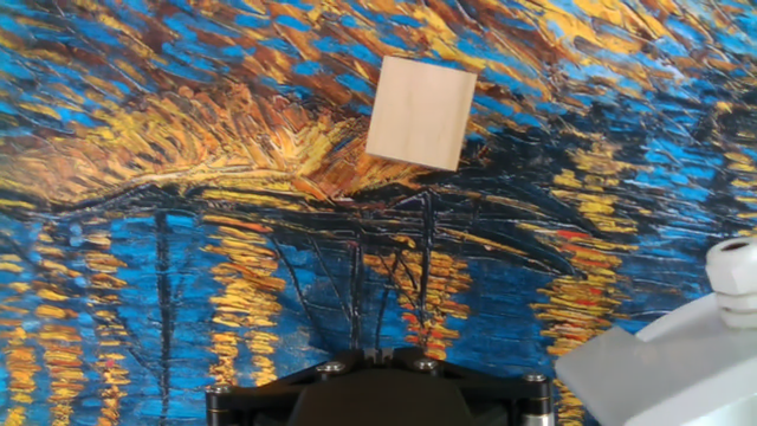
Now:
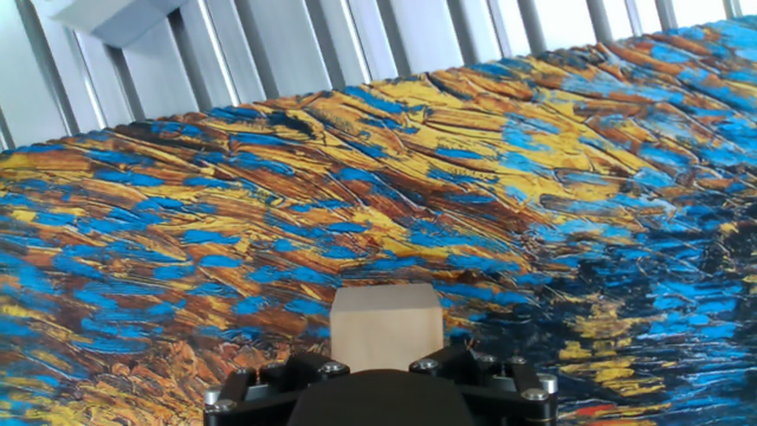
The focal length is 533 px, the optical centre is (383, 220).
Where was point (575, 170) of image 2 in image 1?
[608, 23]
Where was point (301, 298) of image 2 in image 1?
[351, 74]
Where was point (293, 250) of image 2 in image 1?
[356, 28]
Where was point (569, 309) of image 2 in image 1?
[573, 141]
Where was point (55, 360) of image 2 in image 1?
[132, 71]
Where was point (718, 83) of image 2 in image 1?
out of view
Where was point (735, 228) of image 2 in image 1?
[729, 109]
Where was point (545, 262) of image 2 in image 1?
[564, 95]
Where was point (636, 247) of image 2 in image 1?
[643, 102]
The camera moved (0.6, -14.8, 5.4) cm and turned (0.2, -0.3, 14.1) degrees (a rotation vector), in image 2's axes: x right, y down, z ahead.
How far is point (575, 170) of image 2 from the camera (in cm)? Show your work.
Match in image 1: (608, 23)
Lens distortion: small
With the camera's turn undone = (608, 23) rotated by (-0.2, 0.3, -14.1) degrees = (556, -25)
Shift in y = -25 − 170 = -195 px
Pixels from centre = -25 − 220 = -245 px
Depth = (focal length × move down − pixels from centre × move ahead) ÷ shift = (533 × (-14.8) − (-245) × 5.4) ÷ (-195) = (-7888.4 − (-1323)) ÷ (-195) = -6565.4 ÷ (-195) = 33.7 cm
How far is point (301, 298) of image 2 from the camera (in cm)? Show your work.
Match in image 1: (351, 74)
Lens distortion: small
With the camera's turn undone = (351, 74) rotated by (-0.2, 0.3, -14.1) degrees = (319, 88)
Shift in y = 88 − 298 = -210 px
Pixels from centre = 88 − 220 = -132 px
Depth = (focal length × move down − pixels from centre × move ahead) ÷ shift = (533 × (-14.8) − (-132) × 5.4) ÷ (-210) = (-7888.4 − (-712.8)) ÷ (-210) = -7175.6 ÷ (-210) = 34.2 cm
